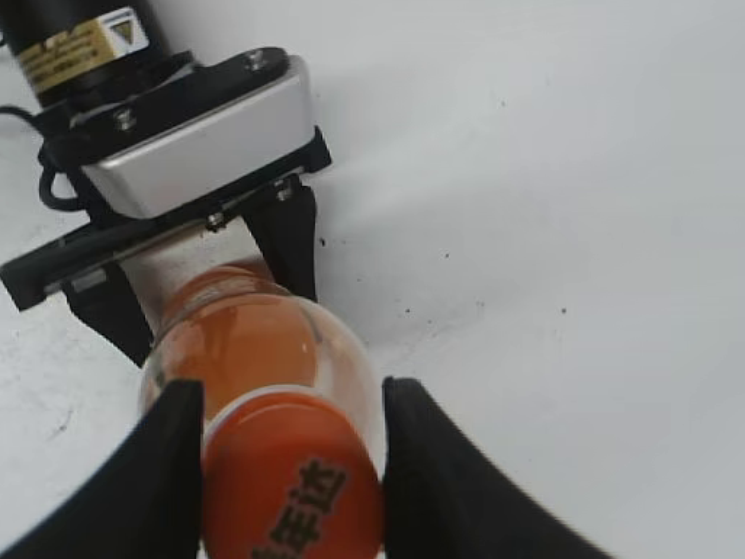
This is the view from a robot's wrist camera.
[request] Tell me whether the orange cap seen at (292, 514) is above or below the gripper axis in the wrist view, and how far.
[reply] down: 0.2 centimeters
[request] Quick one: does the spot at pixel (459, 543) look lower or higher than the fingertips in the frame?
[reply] lower
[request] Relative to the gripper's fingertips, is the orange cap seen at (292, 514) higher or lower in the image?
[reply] lower
